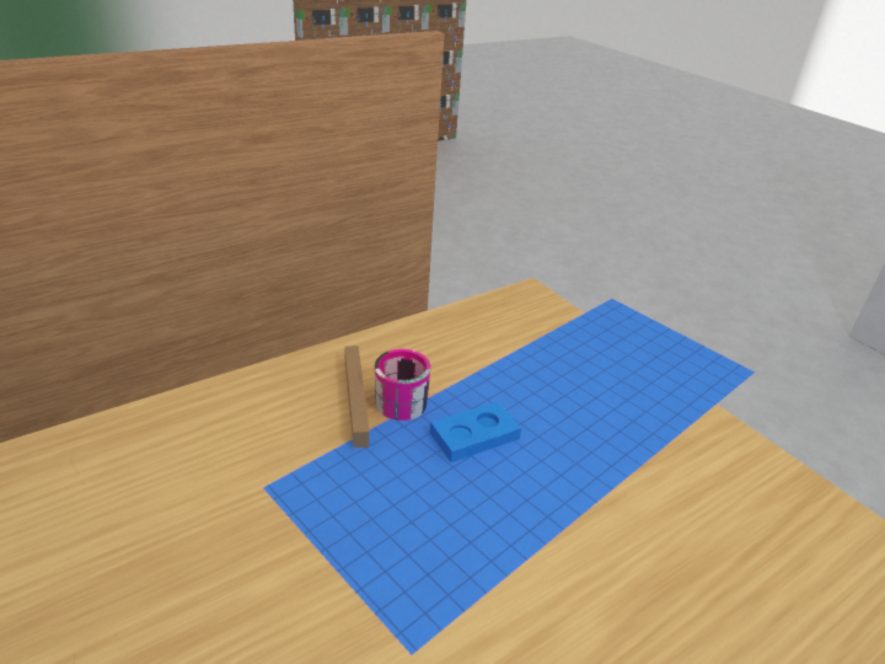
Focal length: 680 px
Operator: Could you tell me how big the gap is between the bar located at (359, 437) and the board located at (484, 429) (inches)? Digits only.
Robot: 2.5
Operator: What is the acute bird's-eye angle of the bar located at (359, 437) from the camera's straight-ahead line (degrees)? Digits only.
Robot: 13
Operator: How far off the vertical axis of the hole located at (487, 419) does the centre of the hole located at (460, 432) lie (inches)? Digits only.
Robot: 1.4
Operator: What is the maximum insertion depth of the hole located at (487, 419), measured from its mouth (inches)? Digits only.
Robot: 0.3
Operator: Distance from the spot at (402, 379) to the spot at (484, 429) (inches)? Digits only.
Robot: 4.6
